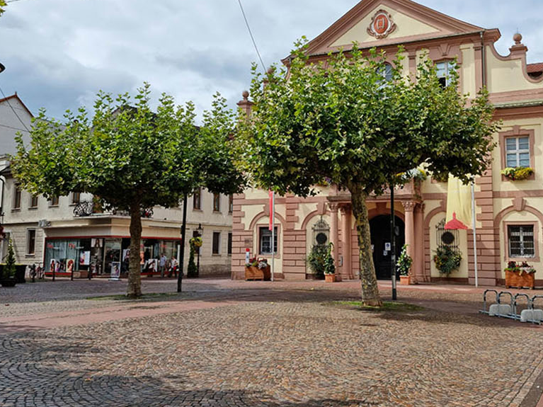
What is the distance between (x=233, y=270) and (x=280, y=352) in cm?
2495

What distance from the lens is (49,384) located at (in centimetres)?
788

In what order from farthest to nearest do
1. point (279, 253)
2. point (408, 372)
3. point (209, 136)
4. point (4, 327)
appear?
point (279, 253)
point (209, 136)
point (4, 327)
point (408, 372)

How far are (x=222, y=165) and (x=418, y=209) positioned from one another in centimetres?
1114

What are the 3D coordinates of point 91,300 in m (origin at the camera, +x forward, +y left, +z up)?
(20.99, 5.92, -3.18)

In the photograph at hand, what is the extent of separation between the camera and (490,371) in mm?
8761

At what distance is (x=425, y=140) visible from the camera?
1534 cm

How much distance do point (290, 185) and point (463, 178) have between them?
4.91 meters

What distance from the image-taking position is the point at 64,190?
68.2 feet

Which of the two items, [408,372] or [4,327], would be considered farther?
[4,327]

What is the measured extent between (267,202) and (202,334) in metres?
22.1

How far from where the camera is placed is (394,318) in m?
14.6

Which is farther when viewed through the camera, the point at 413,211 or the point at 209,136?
the point at 413,211

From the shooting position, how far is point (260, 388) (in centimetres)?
760

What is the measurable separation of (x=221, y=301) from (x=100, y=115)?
7716 mm

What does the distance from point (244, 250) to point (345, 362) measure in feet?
83.7

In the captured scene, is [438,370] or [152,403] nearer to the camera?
[152,403]

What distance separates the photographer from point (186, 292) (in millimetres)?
24687

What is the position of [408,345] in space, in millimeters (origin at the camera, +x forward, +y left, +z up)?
(10901, -2434, -2494)

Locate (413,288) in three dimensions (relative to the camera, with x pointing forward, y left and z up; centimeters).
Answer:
(2628, -608, -362)

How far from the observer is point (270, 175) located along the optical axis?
54.8 ft

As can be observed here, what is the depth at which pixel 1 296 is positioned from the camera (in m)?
23.6

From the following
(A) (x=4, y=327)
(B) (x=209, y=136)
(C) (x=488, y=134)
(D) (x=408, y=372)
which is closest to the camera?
(D) (x=408, y=372)
